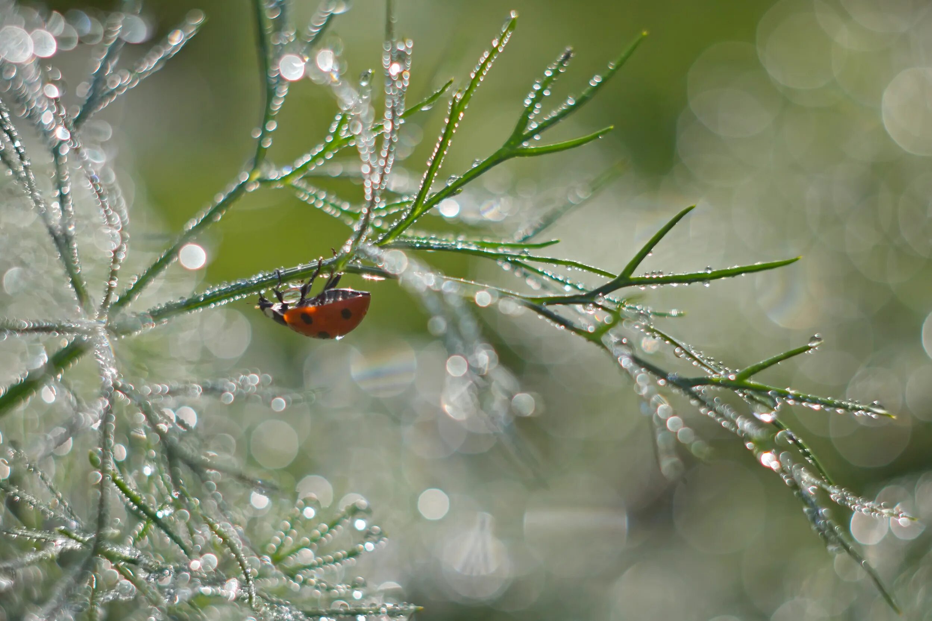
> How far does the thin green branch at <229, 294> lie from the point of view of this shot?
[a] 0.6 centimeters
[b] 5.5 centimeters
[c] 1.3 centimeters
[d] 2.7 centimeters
b
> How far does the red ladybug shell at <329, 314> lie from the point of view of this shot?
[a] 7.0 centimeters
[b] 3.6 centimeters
a
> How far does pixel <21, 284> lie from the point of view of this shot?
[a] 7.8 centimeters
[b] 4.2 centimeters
a
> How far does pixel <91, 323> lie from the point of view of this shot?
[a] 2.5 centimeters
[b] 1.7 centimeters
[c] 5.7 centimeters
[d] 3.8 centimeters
c
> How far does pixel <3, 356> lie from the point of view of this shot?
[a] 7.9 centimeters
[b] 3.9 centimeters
a
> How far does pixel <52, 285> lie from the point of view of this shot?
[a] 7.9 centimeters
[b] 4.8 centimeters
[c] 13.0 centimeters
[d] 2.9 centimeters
a
